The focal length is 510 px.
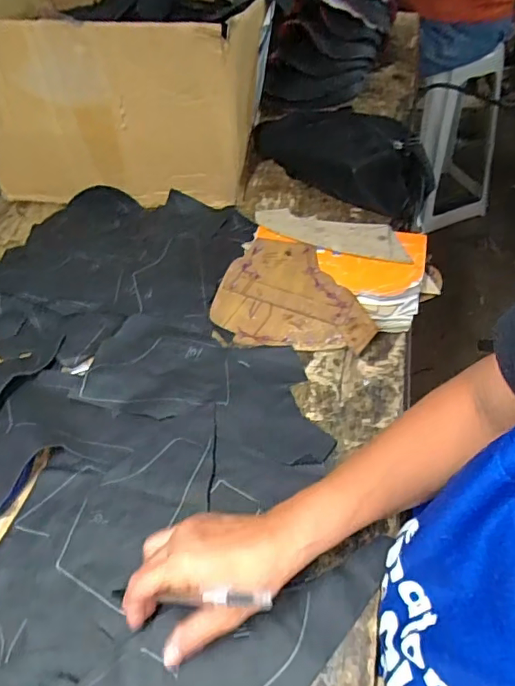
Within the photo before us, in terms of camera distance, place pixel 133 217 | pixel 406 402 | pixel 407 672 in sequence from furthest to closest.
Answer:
pixel 133 217 > pixel 406 402 > pixel 407 672

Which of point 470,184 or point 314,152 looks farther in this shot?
point 470,184

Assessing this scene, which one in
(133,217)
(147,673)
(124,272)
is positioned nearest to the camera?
(147,673)

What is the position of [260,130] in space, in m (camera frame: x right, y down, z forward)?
(0.006, -0.339, 0.818)

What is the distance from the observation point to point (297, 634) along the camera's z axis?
36.6 centimetres

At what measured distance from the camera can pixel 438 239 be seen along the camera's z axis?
1.79 meters

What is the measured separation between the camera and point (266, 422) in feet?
1.62

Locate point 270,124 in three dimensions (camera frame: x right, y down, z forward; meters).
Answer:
(0.021, -0.349, 0.820)

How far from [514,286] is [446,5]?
86.0cm

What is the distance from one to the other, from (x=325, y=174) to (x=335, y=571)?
1.813 ft

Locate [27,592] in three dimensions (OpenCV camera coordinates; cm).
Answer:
(-18.0, 19.6, 40.3)

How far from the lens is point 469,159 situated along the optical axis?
74.38 inches

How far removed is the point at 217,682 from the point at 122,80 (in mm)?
612

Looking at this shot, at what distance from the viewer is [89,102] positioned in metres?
0.62

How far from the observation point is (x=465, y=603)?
275 millimetres

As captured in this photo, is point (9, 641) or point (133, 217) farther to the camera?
point (133, 217)

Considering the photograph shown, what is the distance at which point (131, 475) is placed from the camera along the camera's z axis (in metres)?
0.46

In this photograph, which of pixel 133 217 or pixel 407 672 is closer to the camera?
pixel 407 672

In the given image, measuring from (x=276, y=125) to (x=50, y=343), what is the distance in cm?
49.3

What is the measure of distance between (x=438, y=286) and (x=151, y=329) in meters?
0.33

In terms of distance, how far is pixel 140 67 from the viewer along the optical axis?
0.59 meters

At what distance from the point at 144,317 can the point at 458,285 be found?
52.79 inches

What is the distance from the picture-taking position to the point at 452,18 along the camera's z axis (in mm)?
1291
